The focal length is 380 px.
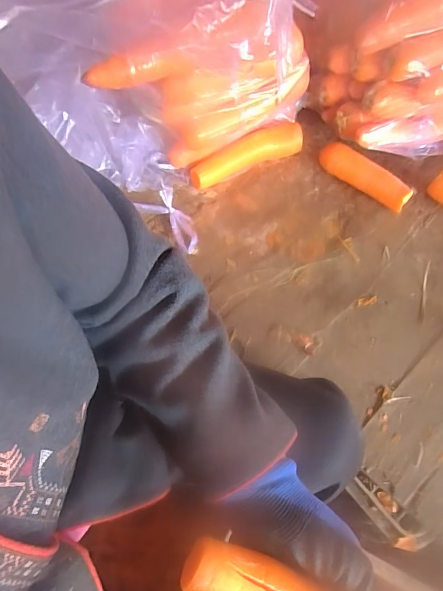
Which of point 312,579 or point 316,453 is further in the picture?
point 316,453

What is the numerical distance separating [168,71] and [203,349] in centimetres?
38.7

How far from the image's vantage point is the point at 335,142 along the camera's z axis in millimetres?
695

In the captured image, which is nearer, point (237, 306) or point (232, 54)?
point (232, 54)

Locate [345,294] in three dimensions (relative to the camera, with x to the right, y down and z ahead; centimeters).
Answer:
(18.4, 0.4, 57.3)

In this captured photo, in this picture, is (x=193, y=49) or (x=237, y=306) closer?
(x=193, y=49)

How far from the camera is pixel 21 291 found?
0.180m

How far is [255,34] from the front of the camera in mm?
486

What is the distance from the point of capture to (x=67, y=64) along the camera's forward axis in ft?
1.686

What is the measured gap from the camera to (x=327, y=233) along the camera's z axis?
0.628m

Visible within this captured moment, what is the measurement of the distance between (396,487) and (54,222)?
46.9 cm

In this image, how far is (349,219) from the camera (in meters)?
0.647

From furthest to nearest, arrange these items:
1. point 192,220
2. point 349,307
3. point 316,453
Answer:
point 192,220 > point 349,307 > point 316,453

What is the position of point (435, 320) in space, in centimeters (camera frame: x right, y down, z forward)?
(31.1, 4.2, 55.5)

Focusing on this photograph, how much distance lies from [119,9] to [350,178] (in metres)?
0.398

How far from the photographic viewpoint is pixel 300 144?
698mm

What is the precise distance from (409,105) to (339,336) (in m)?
0.365

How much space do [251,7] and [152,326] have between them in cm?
39.4

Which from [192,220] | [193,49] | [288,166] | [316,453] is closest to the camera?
[316,453]

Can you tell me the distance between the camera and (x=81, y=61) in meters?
0.503

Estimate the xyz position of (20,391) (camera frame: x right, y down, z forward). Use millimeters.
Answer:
(-96, 47, 178)

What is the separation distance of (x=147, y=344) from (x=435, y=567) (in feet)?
1.425

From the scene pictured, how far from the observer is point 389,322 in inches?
21.87
